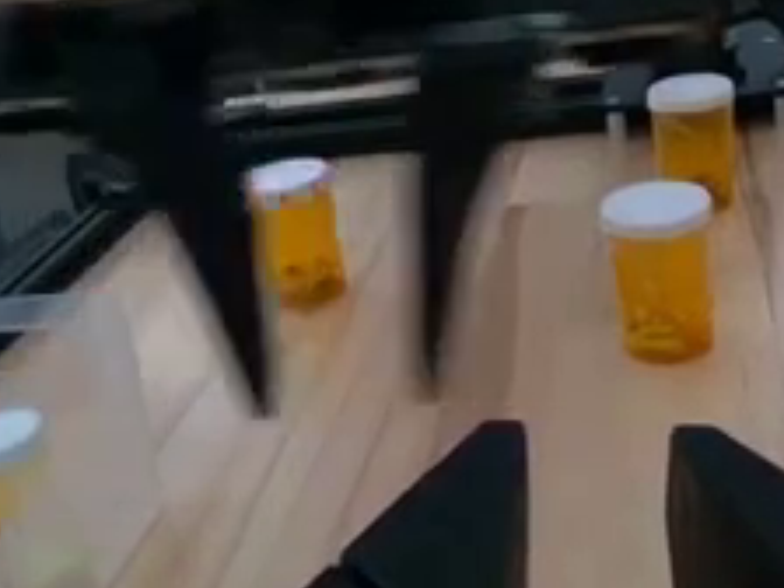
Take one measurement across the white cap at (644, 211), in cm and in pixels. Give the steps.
True span ≈ 4.4 cm
Edge pixels: (603, 211), (712, 211)
Span in pixels = 712 - 603 = 109 px
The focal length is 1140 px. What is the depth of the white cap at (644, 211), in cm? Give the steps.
Depth = focal length · true span / span in pixels = 1140 · 4.4 / 109 = 46.0 cm
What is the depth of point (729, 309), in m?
0.513
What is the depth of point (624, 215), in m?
0.461
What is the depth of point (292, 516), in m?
0.415
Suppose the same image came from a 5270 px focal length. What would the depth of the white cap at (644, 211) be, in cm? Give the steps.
Depth = focal length · true span / span in pixels = 5270 · 4.4 / 109 = 212.7 cm
